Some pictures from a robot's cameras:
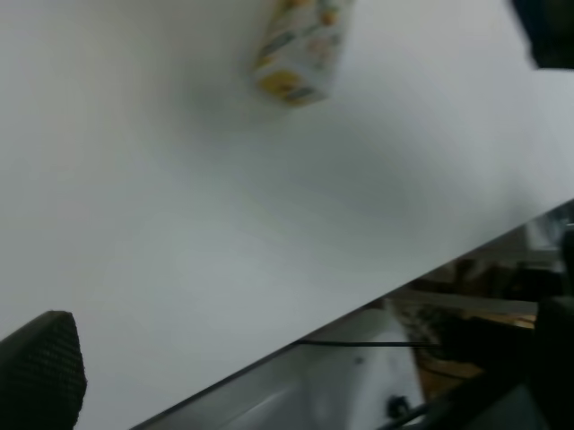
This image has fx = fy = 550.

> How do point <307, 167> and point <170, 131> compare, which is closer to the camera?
Point <170, 131>.
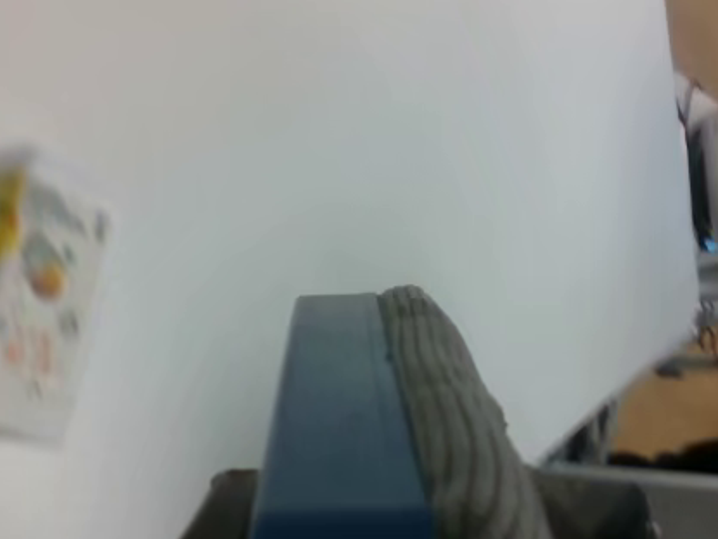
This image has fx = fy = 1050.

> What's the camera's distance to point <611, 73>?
727 mm.
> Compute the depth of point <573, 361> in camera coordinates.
672 mm.
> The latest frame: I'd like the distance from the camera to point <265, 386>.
442 mm.
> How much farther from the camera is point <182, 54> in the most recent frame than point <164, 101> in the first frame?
78 mm.
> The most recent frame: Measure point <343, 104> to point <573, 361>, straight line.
268 mm.
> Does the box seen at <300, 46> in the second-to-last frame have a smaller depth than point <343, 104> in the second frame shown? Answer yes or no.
Yes.
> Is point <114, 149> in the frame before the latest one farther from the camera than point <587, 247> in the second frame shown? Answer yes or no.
No.
